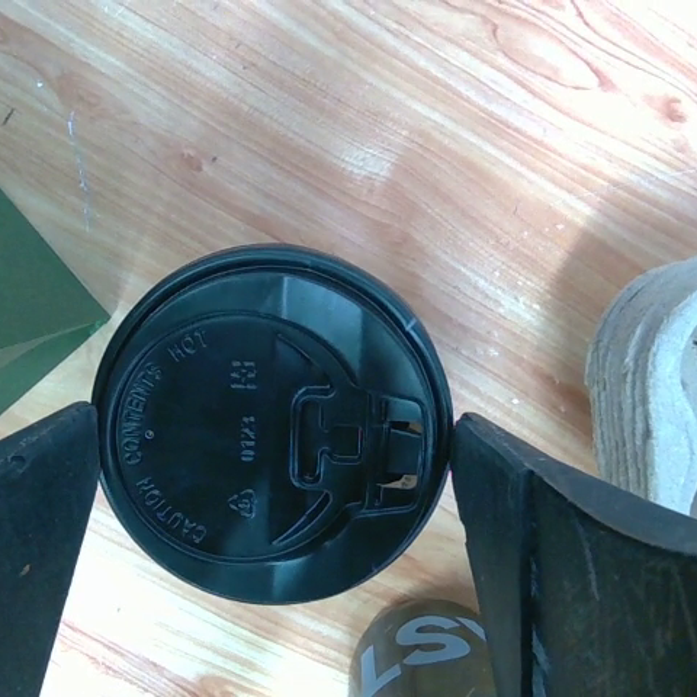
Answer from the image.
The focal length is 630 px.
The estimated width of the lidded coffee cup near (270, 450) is 8.1 cm.
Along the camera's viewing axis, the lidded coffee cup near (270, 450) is 14.0 cm out.
